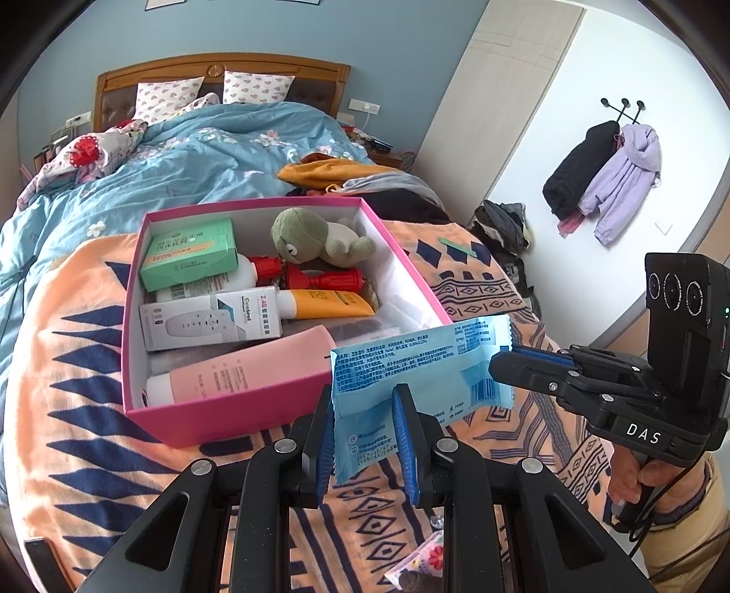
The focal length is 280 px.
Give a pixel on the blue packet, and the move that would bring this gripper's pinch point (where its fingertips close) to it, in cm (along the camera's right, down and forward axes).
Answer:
(410, 370), offset (2.1, -1.1, 0.2)

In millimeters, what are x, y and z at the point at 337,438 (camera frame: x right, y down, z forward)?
(-12, 48, 110)

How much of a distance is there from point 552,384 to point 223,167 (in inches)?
38.85

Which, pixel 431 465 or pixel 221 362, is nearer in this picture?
pixel 431 465

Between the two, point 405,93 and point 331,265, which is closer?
point 331,265

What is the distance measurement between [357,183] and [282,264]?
1.788 ft

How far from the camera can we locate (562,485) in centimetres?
5.3

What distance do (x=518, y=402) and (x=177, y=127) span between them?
152.2 cm

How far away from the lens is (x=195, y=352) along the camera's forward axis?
0.231m

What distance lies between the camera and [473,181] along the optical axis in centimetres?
171.0

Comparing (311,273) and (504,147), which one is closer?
(311,273)

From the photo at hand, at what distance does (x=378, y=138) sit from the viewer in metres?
1.914

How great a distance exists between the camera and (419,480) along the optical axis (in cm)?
6.8

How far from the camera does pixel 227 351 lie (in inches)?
9.43

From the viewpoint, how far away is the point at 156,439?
202 mm

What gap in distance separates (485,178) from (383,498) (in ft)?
6.444

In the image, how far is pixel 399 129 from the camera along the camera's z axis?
1.890 meters

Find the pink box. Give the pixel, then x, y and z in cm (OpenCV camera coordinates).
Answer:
[237, 412], at (-9.8, 6.8, 18.9)

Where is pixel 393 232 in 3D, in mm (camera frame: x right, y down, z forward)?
(54, -180, 545)
